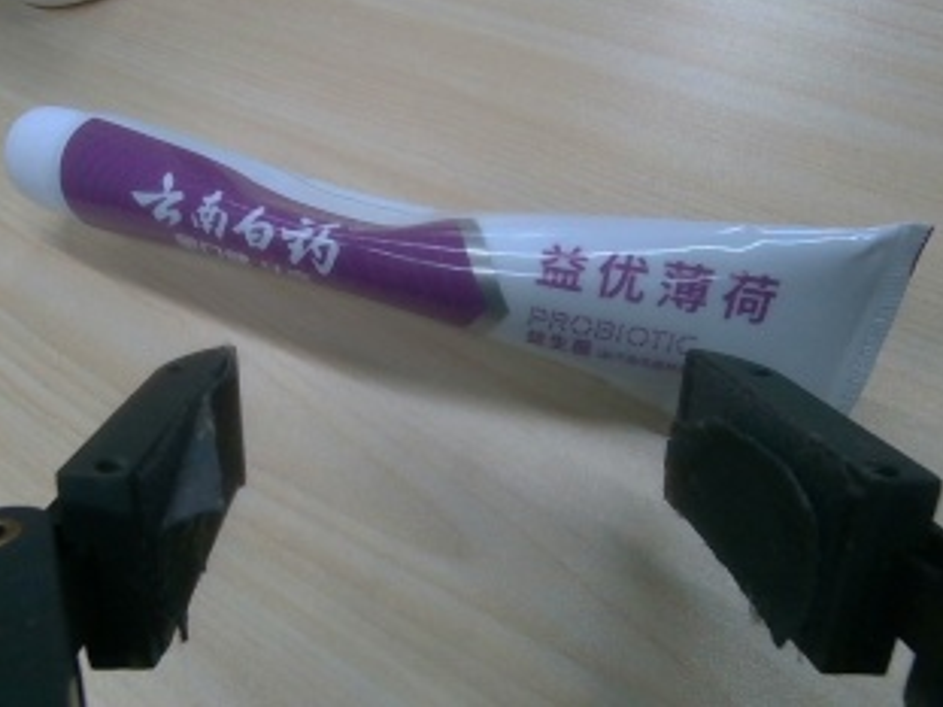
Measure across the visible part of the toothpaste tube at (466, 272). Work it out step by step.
Actual size ≈ 17.1 cm
Edges: (82, 220), (887, 330)
Size in the image = √((887 - 82)² + (330 - 220)²) = 812 px
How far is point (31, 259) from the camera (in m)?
0.184
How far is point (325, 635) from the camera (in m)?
0.126
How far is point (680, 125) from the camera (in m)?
0.166
